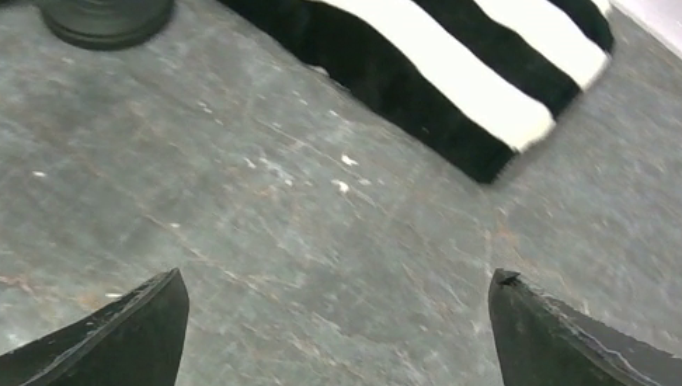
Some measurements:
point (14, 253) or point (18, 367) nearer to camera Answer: point (18, 367)
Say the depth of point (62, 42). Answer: about 49.6 centimetres
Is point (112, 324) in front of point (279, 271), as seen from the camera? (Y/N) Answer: Y
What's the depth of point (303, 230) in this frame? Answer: about 44.4 centimetres
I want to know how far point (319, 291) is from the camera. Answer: about 42.2 centimetres
